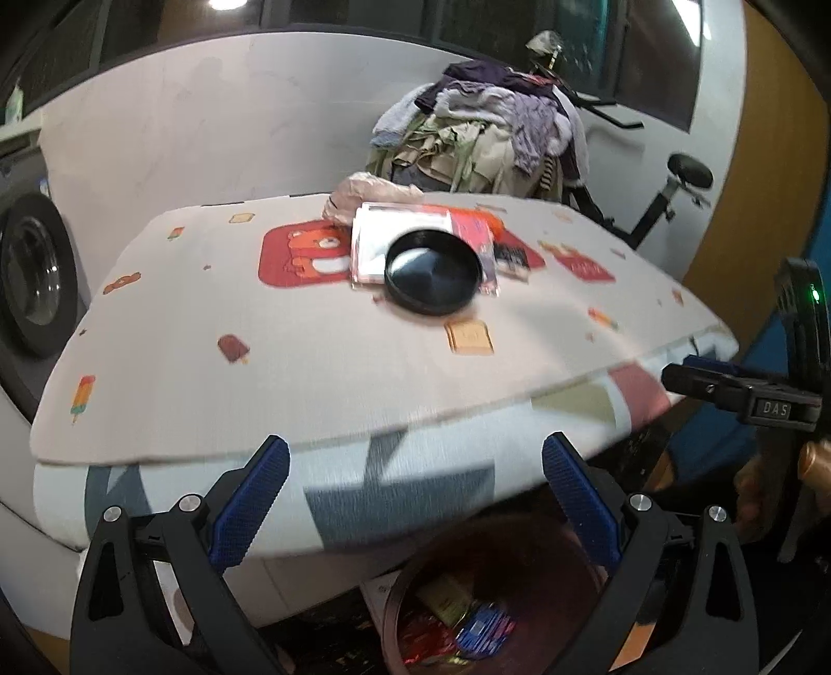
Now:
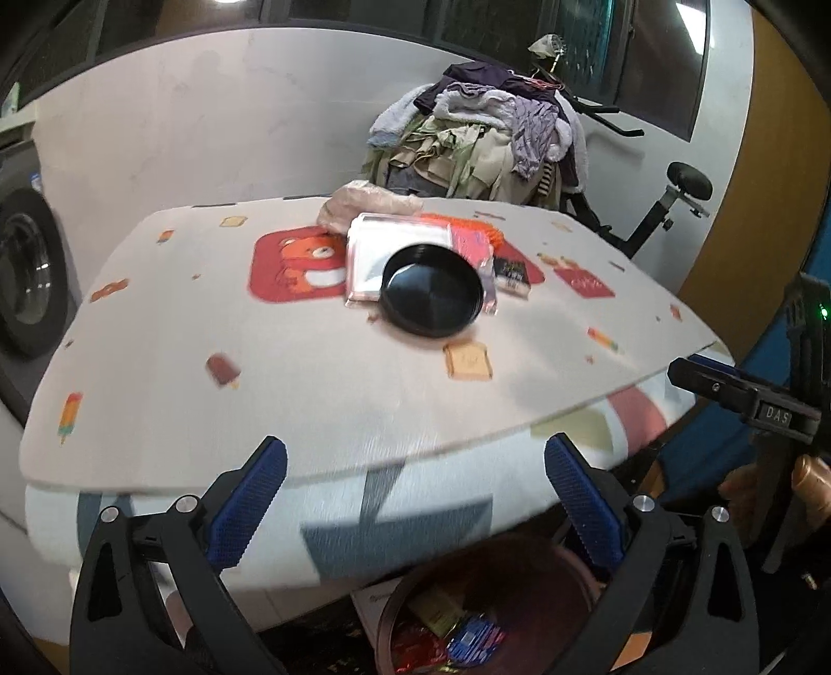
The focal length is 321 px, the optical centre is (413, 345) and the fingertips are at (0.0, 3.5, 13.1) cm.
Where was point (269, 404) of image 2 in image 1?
[278, 377]
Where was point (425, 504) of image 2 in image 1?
[427, 469]
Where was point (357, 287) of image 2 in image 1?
[361, 272]
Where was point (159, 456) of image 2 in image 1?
[170, 428]
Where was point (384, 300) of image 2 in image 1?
[388, 282]
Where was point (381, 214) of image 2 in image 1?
[384, 203]
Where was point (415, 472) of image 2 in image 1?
[417, 438]
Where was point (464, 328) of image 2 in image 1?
[465, 307]
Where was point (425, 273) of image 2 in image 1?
[426, 256]
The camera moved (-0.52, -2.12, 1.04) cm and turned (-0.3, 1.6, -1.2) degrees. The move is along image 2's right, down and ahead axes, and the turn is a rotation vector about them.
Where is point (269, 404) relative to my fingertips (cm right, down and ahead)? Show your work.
Match in image 1: (278, 377)
Lens distortion: too large to triangulate
Depth by eye ≈ 20.8 cm
Right of the camera ≈ -10.1 cm
Down from the camera ≈ 4.2 cm
Offset = (right, down, depth) - fingertips = (-10.1, 4.2, 20.8) - (0.0, 3.5, 13.1) = (-10.1, 0.7, 7.7) cm
Between the fingers? no
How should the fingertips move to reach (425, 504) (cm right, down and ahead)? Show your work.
Match in image 1: (427, 469)
Lens distortion: too large to triangulate
Depth by eye ≈ 17.9 cm
Right of the camera ≈ 0.7 cm
Down from the camera ≈ 9.7 cm
Offset = (right, down, depth) - fingertips = (0.7, 9.7, 17.9) - (0.0, 3.5, 13.1) = (0.7, 6.2, 4.8) cm
Between the fingers? no
